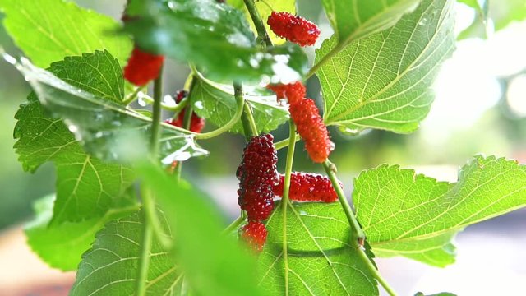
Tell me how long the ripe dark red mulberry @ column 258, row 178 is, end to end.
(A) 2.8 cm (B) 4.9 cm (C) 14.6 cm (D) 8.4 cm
(A) 2.8 cm
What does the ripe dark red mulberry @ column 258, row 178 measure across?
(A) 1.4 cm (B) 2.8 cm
(A) 1.4 cm
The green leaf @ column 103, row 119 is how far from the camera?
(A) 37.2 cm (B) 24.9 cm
(B) 24.9 cm
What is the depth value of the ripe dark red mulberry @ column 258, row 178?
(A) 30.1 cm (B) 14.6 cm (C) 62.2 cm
(A) 30.1 cm
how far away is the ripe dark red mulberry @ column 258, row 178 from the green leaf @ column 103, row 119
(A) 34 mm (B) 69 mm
(B) 69 mm
